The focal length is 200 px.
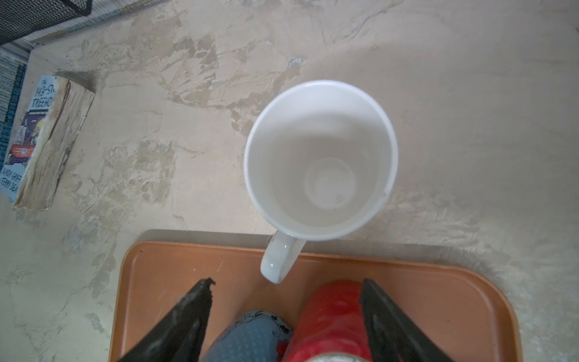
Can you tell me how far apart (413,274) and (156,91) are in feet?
1.242

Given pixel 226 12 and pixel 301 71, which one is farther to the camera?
pixel 226 12

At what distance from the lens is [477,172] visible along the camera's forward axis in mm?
170

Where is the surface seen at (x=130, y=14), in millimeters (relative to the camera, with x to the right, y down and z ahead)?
(-265, -261, 346)

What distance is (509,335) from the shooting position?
142mm

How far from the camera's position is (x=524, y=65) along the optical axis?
0.564 feet

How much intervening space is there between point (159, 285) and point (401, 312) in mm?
266

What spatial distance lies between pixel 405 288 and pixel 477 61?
199 millimetres

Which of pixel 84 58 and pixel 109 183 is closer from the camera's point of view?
pixel 109 183

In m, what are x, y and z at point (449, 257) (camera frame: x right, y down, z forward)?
(0.135, 0.061, 0.167)

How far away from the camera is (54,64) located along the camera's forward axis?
1.296ft

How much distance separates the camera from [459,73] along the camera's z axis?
186mm

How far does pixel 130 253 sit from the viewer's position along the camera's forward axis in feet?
0.826

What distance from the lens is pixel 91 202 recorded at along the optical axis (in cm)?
30.4

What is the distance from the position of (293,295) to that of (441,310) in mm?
121

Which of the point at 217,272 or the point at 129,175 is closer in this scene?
the point at 217,272

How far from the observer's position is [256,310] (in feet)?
0.665
